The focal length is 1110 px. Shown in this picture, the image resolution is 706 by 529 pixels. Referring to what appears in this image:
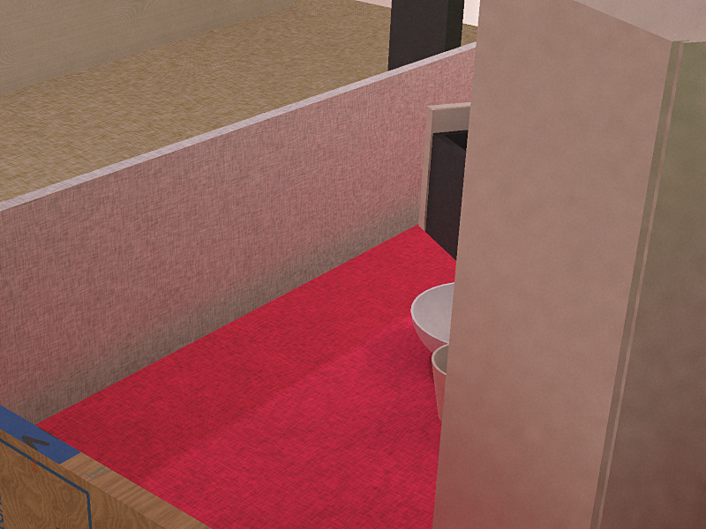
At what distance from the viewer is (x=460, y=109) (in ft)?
3.442

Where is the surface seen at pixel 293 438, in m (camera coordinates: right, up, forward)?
(-0.068, -0.200, 1.277)

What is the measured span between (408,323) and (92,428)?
0.467m

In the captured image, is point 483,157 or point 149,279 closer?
point 483,157

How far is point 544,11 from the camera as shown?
0.801m

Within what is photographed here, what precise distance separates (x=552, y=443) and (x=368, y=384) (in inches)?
21.02

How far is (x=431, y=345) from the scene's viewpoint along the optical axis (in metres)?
1.390

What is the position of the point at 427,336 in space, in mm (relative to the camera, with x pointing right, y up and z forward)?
(93, -90, 1389)

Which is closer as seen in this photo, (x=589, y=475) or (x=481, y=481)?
(x=589, y=475)

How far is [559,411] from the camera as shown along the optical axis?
0.853 meters

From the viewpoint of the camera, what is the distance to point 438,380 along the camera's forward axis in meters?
1.288

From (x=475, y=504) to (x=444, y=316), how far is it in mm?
510

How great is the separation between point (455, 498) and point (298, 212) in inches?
26.34

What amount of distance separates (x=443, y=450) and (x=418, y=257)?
685 millimetres

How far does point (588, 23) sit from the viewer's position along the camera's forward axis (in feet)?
2.466

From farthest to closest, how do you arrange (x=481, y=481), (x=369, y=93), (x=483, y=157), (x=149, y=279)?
1. (x=369, y=93)
2. (x=149, y=279)
3. (x=481, y=481)
4. (x=483, y=157)

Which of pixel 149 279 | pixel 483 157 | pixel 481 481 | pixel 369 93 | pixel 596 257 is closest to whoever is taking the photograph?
pixel 596 257

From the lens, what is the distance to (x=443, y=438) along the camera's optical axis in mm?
1065

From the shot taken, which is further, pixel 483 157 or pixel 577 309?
pixel 483 157

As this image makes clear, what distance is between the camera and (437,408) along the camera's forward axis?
1345 millimetres

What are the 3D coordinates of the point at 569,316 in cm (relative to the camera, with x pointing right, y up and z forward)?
(16.0, -3.9, 82.2)

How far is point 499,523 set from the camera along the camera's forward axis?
97.6 cm

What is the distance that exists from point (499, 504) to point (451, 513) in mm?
110
